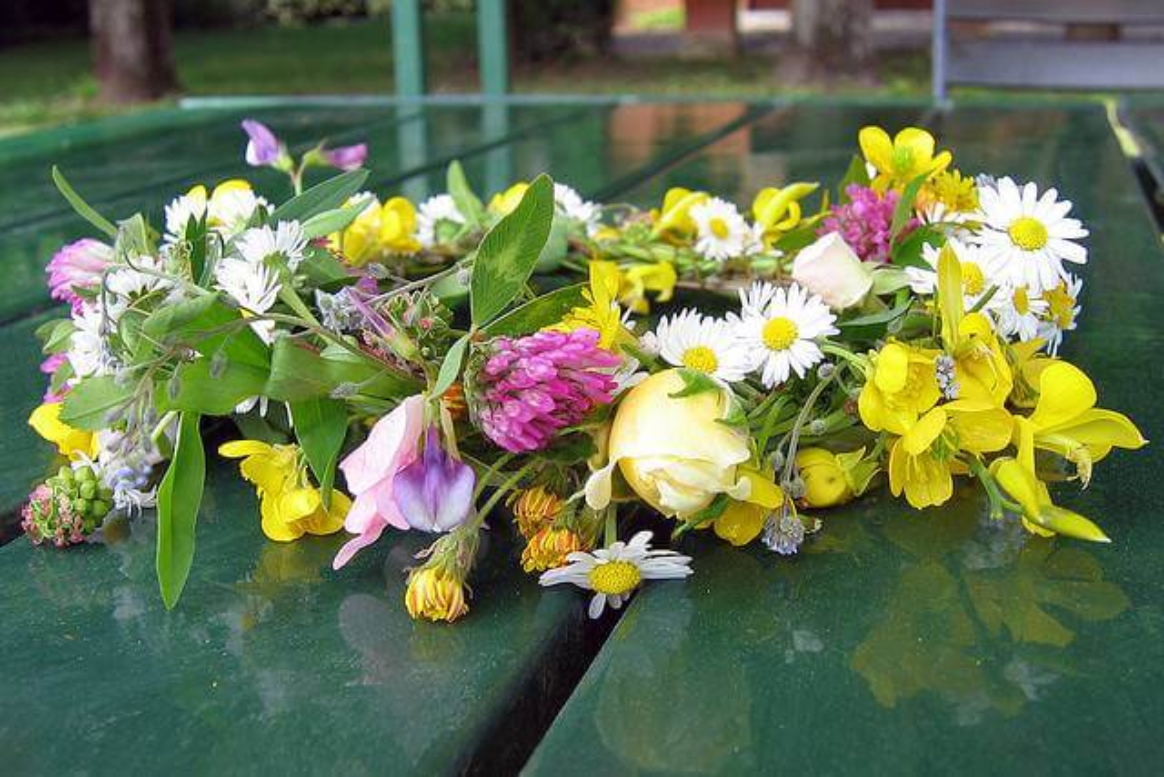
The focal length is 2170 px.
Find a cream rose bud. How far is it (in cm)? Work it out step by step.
Position in the image: (673, 448)
Opposite edges: (608, 454), (748, 443)
Size in the image = √((748 - 608)² + (454 - 443)²) = 140 px
True size ≈ 2.8 cm
Distance = focal length × true size / size in the image = 2170 × 2.8 / 140 = 43.4 cm
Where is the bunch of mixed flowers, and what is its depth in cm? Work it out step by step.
Position in the image: (570, 366)
Opposite edges: (51, 384), (1070, 330)
Size in the image = √((1070 - 51)² + (384 - 330)²) = 1020 px
True size ≈ 21.6 cm
Distance = focal length × true size / size in the image = 2170 × 21.6 / 1020 = 46.0 cm
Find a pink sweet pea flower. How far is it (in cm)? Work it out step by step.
Position in the image: (379, 475)
Opposite edges: (337, 568), (410, 397)
Size in the image = √((410 - 337)² + (568 - 397)²) = 186 px
True size ≈ 3.6 cm
Distance = focal length × true size / size in the image = 2170 × 3.6 / 186 = 42.0 cm
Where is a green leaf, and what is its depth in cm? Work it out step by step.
Position in the image: (180, 510)
Opposite edges: (168, 608), (191, 413)
Size in the image = √((191 - 168)² + (608 - 413)²) = 196 px
True size ≈ 3.9 cm
Distance = focal length × true size / size in the image = 2170 × 3.9 / 196 = 43.2 cm
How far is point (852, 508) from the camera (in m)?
0.482
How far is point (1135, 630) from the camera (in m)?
0.419
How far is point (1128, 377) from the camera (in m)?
0.587
